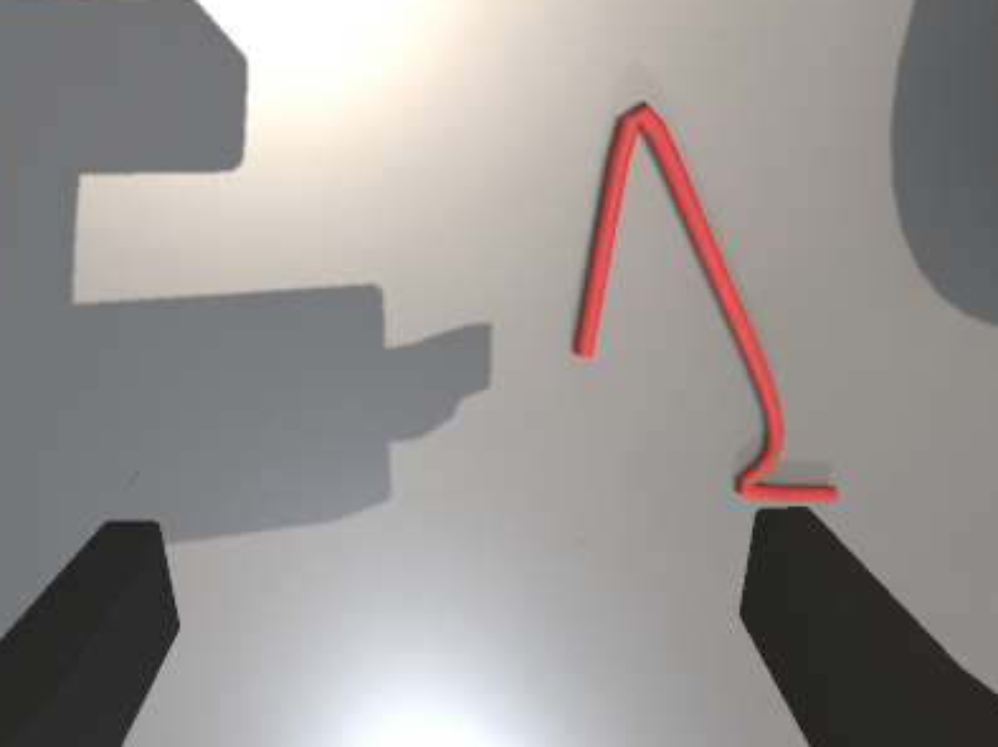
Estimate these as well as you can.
What distance is the spot at pixel x=411, y=282 from the robot's fingertips in cm? Roughly is fine. Just the number.
10
Quick sanity check: is the spot at pixel x=738, y=67 closer than 10 centimeters to the end effector tips? (Y/N)
N
